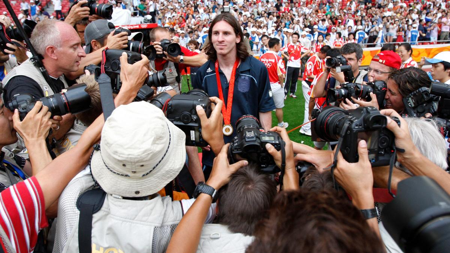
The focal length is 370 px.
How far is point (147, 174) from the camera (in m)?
1.003
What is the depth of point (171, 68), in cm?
305.9
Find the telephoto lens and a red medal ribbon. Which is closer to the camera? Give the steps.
Telephoto lens: pixel (54, 102), depth: about 124.0 cm
Red medal ribbon: pixel (230, 92), depth: about 177.6 cm
Depths: 124.0 < 177.6
Closer to the camera: telephoto lens
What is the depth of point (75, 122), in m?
1.461
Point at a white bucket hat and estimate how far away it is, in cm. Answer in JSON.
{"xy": [138, 151], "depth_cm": 92.7}
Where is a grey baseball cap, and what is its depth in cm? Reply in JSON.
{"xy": [96, 31], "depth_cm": 212.2}
